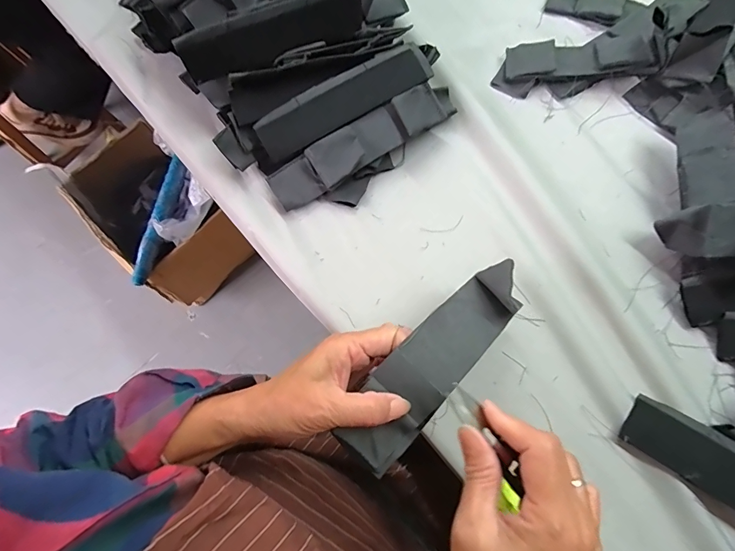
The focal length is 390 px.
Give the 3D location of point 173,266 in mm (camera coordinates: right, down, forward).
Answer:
(-473, -23, 962)

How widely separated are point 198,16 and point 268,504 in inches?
17.58

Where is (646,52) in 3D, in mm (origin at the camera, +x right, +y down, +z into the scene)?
(299, -239, 423)

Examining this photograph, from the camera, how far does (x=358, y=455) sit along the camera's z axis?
25.5cm

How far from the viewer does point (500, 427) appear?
0.229 m

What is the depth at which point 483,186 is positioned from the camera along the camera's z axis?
0.416 metres

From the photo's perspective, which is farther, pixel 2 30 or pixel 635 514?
pixel 2 30

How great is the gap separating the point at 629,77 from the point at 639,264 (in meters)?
0.225

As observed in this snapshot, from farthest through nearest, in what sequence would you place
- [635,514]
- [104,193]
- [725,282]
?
[104,193]
[725,282]
[635,514]

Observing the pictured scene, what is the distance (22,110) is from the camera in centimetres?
106.6

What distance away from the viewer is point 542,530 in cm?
19.4

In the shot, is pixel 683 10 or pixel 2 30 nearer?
pixel 683 10

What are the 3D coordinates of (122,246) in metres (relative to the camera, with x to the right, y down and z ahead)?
(-0.697, -0.084, 1.124)

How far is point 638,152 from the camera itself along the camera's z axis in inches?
16.53

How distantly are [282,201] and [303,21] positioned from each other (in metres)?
0.181

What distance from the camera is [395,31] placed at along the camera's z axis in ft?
1.389

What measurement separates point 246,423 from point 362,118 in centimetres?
31.0

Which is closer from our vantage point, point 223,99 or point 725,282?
point 725,282

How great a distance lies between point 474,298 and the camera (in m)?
0.317

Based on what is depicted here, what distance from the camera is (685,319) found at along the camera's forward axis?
36.2 centimetres

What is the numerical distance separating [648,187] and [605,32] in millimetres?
205

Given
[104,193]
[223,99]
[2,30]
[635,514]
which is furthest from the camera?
[104,193]

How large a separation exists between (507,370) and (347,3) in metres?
0.392
